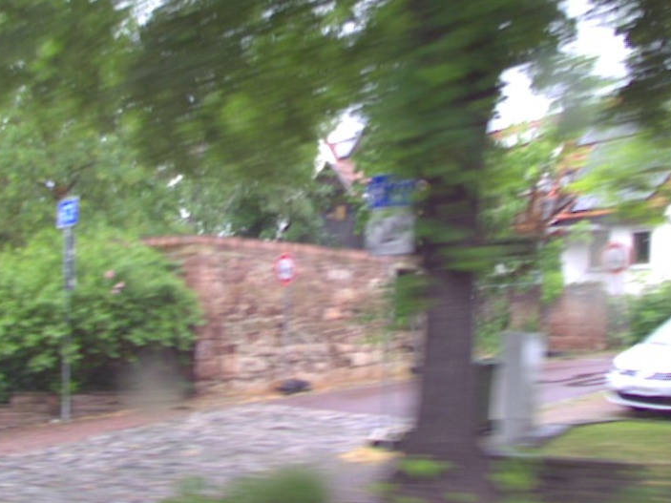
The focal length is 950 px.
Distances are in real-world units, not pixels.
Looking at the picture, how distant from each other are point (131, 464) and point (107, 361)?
5658mm

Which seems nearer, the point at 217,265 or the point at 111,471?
the point at 111,471

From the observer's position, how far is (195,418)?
1564 centimetres

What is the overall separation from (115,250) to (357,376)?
6.35m

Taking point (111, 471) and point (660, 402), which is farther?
point (660, 402)

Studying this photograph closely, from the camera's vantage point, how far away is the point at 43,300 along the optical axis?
15742 mm

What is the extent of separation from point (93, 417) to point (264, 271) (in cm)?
478

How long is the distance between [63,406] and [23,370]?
1808 mm

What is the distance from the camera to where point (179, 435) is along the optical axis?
14.1 metres

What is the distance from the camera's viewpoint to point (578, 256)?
3462 centimetres

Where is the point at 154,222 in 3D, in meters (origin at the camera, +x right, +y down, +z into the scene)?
(-4.63, -0.71, 23.97)

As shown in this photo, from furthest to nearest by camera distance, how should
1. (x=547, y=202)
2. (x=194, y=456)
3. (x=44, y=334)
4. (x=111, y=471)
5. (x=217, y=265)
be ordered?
(x=547, y=202), (x=217, y=265), (x=44, y=334), (x=194, y=456), (x=111, y=471)

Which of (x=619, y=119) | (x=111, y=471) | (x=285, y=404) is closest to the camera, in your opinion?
(x=619, y=119)

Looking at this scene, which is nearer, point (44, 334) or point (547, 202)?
point (44, 334)

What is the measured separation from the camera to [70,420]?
53.4ft

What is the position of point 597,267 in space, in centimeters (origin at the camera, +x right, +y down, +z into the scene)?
(896, 62, 3392)

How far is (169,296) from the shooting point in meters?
17.7

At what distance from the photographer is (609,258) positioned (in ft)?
120

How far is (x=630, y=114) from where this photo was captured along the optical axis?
804cm

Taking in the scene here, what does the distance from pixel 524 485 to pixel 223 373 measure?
42.5 ft

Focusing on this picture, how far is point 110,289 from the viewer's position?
17.0m

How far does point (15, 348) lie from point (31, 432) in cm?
148

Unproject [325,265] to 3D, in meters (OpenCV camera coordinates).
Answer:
(-0.24, 0.32, 20.64)
